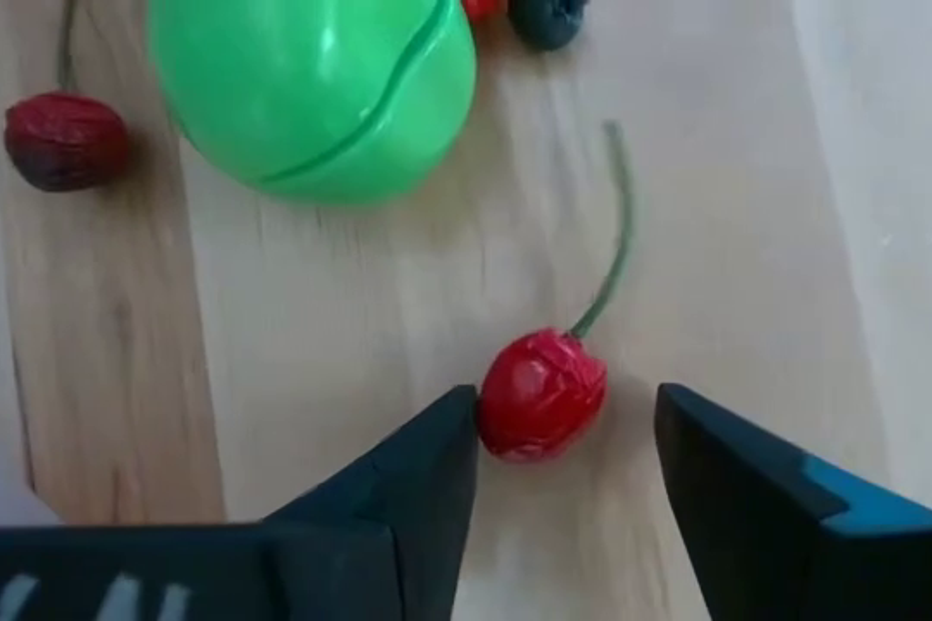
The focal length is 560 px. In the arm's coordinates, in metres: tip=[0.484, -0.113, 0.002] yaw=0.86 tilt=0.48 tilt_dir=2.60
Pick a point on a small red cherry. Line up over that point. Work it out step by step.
Small red cherry: at (542, 395)
Going straight down, the gripper lands at: (572, 408)
Gap right in the image: about -0.005 m
Gap up in the image: about 0.002 m
Image right, in the arm's axes = (cos(yaw), sin(yaw)) = (cos(0.86), sin(0.86)) = (0.652, 0.758)
Image up, in the arm's axes = (-sin(yaw), cos(yaw)) = (-0.758, 0.652)
Move = gap right * image right + gap up * image up = -0.005 * (0.652, 0.758) + 0.002 * (-0.758, 0.652) = (-0.005, -0.002) m
New position = tip + move = (0.484, -0.113) + (-0.005, -0.002) = (0.479, -0.115) m
Length of the move = sqrt((-0.005)^2 + (-0.002)^2) = 0.005 m
Lined up to begin with (within 0.02 m)? 0.005 < 0.02, so yes
